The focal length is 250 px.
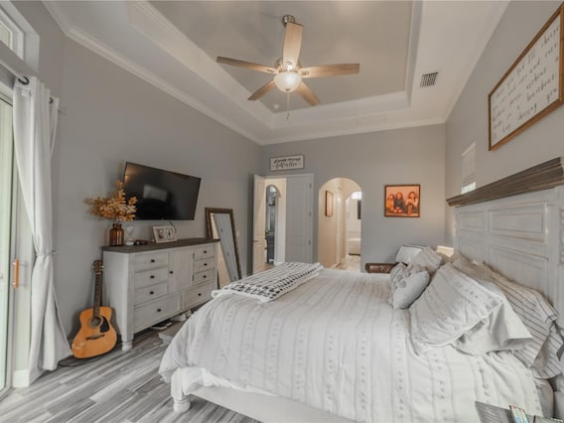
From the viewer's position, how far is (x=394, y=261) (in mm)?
4260

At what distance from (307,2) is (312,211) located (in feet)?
10.8

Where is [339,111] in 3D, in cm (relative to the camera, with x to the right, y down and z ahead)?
(99, -172, 422)

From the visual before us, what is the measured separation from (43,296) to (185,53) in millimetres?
2662

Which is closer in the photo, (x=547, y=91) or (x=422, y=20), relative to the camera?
(x=547, y=91)

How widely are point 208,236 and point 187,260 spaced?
0.93 meters

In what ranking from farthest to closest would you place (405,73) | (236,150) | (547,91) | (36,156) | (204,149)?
(236,150) → (204,149) → (405,73) → (36,156) → (547,91)

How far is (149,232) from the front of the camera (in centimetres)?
308

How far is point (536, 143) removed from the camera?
4.63 feet

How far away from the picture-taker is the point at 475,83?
2507 mm

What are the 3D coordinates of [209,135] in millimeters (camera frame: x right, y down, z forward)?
(-1176, -1233, 4015)

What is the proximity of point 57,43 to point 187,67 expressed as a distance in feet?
3.61

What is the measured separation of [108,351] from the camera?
7.61 feet

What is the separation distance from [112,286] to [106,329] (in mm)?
384

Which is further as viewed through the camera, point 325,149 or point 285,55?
point 325,149

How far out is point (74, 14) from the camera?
6.98 feet

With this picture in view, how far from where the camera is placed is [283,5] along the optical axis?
7.44 feet

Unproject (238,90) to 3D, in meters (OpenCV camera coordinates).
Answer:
(-0.64, -1.80, 3.68)

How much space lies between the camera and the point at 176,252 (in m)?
2.90

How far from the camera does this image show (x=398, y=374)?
1094 mm

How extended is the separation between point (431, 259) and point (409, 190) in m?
2.52

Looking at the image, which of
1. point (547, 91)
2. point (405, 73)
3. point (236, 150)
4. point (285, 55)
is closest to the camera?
point (547, 91)
